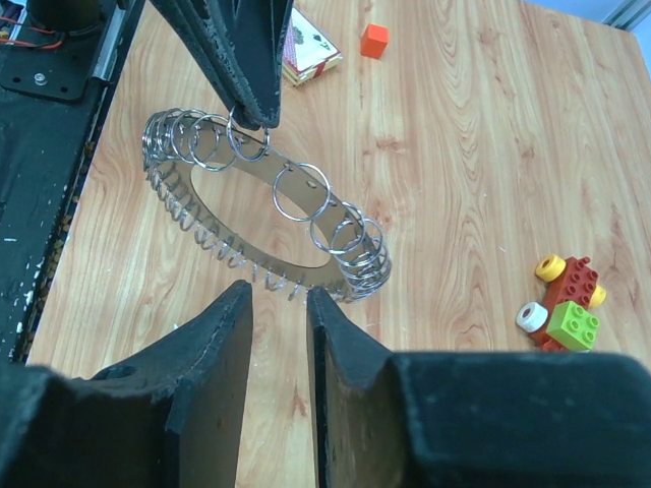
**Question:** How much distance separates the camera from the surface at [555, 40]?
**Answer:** 25.5 inches

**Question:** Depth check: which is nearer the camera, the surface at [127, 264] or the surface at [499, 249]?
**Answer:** the surface at [127, 264]

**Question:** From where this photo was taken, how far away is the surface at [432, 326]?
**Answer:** 16.0 inches

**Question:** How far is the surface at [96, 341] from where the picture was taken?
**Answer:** 12.4 inches

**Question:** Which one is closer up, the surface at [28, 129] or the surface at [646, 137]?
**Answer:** the surface at [28, 129]

